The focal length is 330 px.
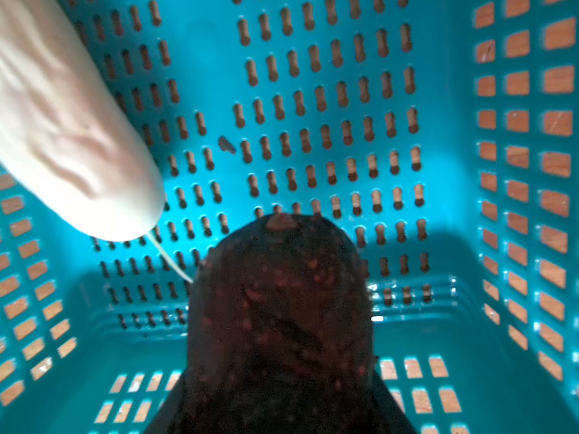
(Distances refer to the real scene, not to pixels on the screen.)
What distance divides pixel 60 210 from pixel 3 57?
0.165 ft

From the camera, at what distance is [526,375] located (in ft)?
0.409

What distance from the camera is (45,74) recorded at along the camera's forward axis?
104 mm

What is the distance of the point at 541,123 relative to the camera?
0.311 ft

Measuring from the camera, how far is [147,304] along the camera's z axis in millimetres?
180

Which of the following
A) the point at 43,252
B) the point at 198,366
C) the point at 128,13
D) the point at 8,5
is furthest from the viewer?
the point at 43,252

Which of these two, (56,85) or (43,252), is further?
(43,252)

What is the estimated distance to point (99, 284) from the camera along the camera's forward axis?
7.05 inches

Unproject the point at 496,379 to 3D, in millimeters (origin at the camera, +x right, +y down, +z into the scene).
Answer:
(80, 58, 134)

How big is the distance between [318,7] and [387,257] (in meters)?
0.105

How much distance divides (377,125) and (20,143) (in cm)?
13.3

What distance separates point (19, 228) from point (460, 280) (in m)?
0.207

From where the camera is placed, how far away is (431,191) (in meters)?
0.143

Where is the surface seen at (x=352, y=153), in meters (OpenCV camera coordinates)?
(0.027, -0.026, 0.142)

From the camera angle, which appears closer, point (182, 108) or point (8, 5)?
point (8, 5)

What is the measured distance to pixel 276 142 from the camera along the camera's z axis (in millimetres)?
143

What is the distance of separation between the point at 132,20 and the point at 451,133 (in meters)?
0.142

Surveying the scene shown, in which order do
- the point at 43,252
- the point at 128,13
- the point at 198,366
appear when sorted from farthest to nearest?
the point at 43,252 → the point at 128,13 → the point at 198,366

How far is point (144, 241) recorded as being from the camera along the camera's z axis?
171 millimetres

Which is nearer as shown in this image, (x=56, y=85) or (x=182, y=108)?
(x=56, y=85)

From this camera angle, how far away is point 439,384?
144 millimetres

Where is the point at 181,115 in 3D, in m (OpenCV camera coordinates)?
(-0.049, -0.044, 0.144)

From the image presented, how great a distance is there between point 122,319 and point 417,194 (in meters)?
0.171
